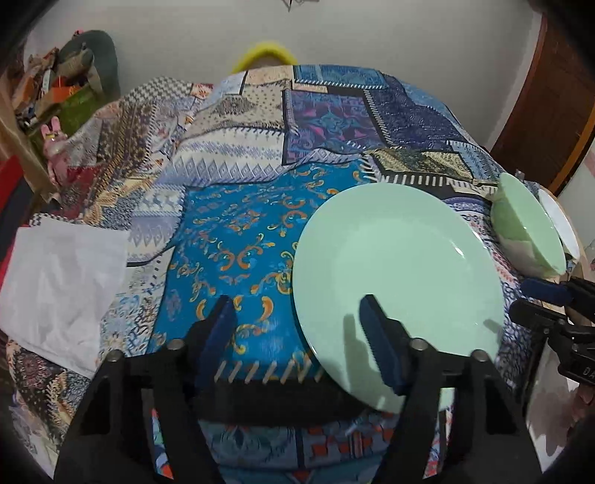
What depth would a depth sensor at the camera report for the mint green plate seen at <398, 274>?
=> 157 mm
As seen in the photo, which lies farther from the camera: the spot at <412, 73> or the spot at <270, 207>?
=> The spot at <412, 73>
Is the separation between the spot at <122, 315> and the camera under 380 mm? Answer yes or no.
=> Yes
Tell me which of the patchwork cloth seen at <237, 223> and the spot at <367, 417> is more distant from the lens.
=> The patchwork cloth seen at <237, 223>
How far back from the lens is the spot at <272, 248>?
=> 160 mm
